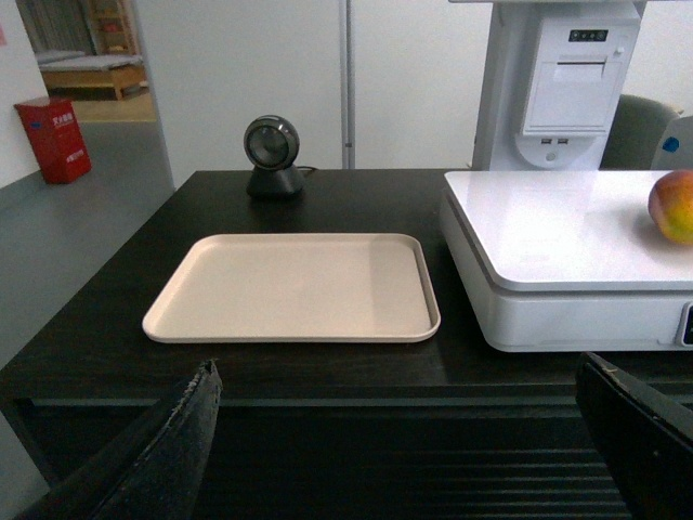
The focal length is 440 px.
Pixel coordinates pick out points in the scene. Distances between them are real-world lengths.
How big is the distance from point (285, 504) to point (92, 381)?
21.8 cm

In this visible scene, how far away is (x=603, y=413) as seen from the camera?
90 millimetres

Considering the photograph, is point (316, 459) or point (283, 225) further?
point (283, 225)

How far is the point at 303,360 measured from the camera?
0.409 metres

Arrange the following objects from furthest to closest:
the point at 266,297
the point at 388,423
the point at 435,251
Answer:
the point at 435,251
the point at 266,297
the point at 388,423

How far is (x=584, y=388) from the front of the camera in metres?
0.097

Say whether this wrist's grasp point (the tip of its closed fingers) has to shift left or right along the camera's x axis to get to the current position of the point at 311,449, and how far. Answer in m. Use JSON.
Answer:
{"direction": "left", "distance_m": 0.051}

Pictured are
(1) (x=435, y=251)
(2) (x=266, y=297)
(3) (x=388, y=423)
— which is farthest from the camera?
(1) (x=435, y=251)

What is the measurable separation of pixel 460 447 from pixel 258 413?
19.0 cm

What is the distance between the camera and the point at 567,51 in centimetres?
55.3

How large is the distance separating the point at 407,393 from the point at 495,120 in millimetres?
446

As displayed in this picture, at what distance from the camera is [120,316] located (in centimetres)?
46.9

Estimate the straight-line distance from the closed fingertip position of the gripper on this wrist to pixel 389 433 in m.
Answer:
0.324

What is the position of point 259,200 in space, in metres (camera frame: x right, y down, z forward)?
(-0.165, -0.116, 0.738)

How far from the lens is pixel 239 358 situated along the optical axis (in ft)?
1.353

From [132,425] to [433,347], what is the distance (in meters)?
0.363

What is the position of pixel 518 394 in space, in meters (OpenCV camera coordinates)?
(0.142, 0.111, 0.380)

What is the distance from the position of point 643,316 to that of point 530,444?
0.504ft

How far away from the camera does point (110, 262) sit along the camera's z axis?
1.861 ft

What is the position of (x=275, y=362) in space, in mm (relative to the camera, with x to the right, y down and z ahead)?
(-76, 88, 407)

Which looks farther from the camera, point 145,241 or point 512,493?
point 145,241

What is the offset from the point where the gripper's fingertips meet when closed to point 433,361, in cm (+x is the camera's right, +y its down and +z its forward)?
(6.3, 6.3, 30.3)

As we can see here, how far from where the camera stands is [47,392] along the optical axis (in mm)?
388

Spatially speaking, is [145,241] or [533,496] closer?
[533,496]

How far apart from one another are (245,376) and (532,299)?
26.0 centimetres

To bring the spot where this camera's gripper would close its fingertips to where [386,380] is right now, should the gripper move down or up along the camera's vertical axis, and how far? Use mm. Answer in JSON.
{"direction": "down", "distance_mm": 76}

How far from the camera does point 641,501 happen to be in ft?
0.267
